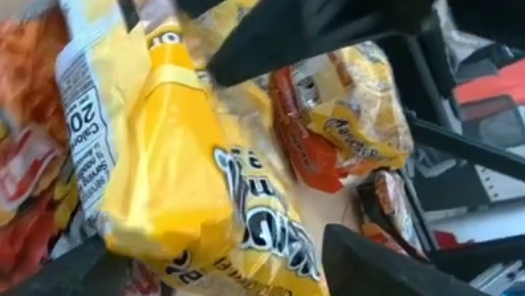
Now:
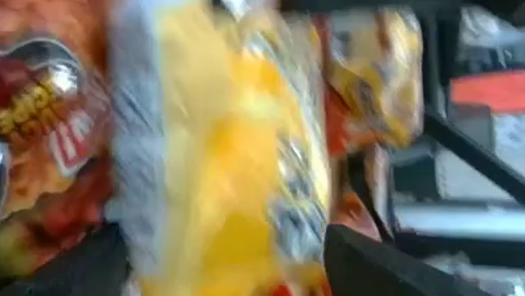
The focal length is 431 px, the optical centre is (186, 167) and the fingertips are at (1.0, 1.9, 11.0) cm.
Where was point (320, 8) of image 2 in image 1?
[239, 79]
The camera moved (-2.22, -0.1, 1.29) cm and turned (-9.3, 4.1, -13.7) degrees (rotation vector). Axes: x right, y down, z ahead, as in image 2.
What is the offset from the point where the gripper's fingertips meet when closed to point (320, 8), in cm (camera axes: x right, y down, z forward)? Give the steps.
Same point in image 1: (239, 79)
Lens distortion: small
Without the rotation = (239, 79) rotated by (9.3, -4.1, 13.7) degrees = (238, 17)
Parallax in x = 238 − 320 = -82 px
Pixels from centre = 238 − 186 = 52 px
Depth = (focal length × move right − pixels from centre × move ahead) / parallax = (431 × (-2.22) − 52 × 1.29) / (-82) = (-956.82 − 67.08) / (-82) = -1023.9 / (-82) = 12.5 cm
Right of the camera = (x − centre x) × depth / focal length = (320 − 186) × 12.5 / 431 = 3.9 cm
Down from the camera = (y − centre y) × depth / focal length = (8 − 167) × 12.5 / 431 = -4.6 cm
Offset = (right, down, depth) − fingertips = (3.9, -4.6, 12.5) − (1.0, 1.9, 11.0) = (2.9, -6.5, 1.5) cm
Between the fingers? no
